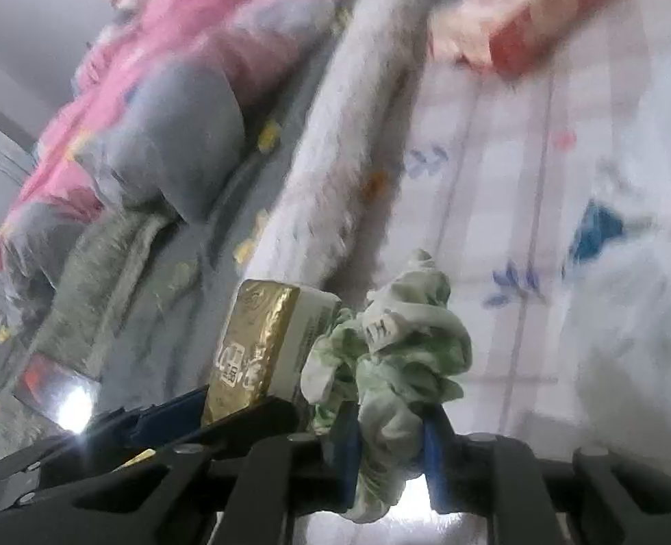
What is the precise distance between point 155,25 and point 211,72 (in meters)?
0.934

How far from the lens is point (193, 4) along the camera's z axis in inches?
49.26

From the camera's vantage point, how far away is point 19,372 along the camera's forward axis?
0.640 metres

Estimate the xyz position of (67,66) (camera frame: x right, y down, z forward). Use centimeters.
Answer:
(-185.1, -140.7, 292.7)

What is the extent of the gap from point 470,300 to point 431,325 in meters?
0.206

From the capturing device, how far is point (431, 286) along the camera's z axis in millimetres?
137

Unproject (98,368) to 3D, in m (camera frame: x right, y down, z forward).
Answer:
(-0.301, 0.116, 0.585)

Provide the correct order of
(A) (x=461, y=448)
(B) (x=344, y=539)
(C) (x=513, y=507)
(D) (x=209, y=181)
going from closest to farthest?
(C) (x=513, y=507) < (A) (x=461, y=448) < (B) (x=344, y=539) < (D) (x=209, y=181)

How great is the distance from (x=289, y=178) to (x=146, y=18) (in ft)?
4.216

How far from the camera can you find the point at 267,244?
0.413 metres

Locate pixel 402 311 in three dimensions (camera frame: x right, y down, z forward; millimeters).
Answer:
(17, 10, 132)

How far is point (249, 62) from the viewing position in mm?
647

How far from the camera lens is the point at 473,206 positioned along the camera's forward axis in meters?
0.373

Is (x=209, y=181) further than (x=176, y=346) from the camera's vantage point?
Yes

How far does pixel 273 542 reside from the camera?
0.060 m

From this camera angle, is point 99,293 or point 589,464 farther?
point 99,293

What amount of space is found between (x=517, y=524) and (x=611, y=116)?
0.351 m

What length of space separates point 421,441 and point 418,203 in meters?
0.320

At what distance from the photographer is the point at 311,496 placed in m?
0.087

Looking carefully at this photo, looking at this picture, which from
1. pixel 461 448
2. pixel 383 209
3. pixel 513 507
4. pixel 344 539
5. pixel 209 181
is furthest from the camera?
pixel 209 181

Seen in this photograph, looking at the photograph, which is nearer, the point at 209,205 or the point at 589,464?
the point at 589,464

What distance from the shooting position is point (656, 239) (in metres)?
0.172

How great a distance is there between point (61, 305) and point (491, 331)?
625mm
